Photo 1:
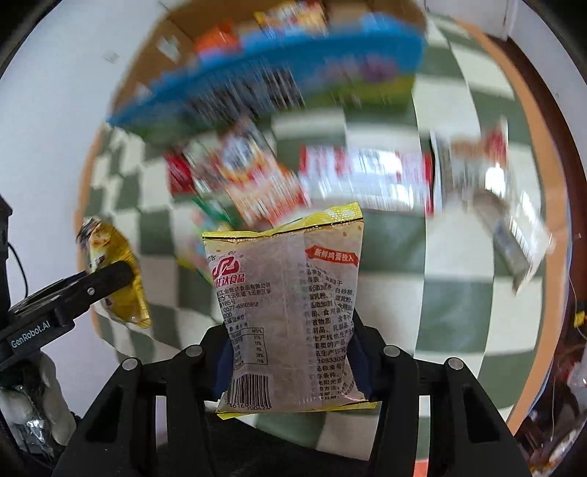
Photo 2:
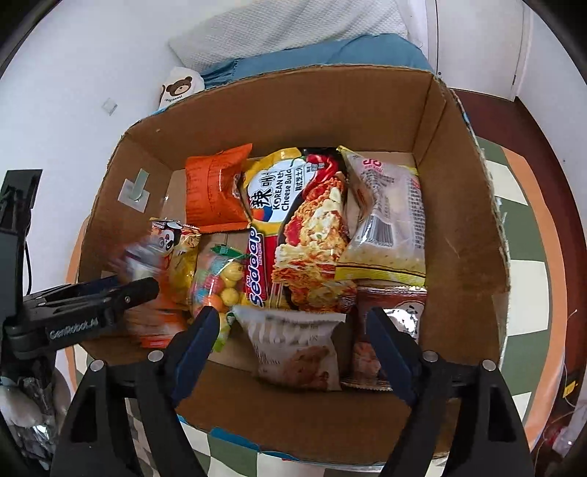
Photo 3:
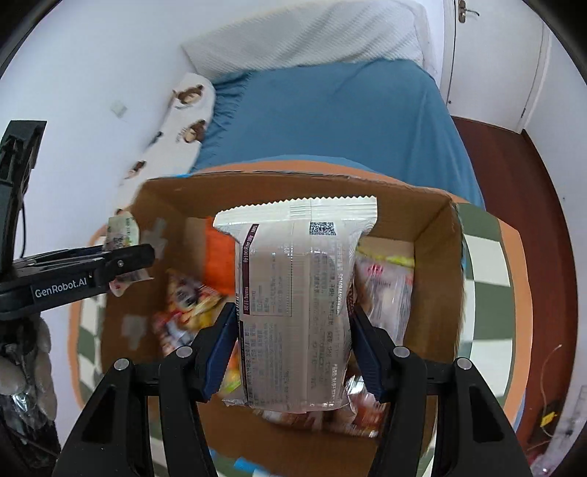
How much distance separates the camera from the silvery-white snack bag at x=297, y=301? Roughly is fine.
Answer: roughly 9cm
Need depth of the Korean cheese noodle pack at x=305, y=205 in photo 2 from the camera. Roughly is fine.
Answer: roughly 18cm
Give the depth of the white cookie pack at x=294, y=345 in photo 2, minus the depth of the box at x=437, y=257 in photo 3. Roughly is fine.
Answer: -3cm
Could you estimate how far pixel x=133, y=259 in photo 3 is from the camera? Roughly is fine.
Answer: roughly 14cm
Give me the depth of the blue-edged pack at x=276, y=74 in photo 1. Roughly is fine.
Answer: roughly 15cm
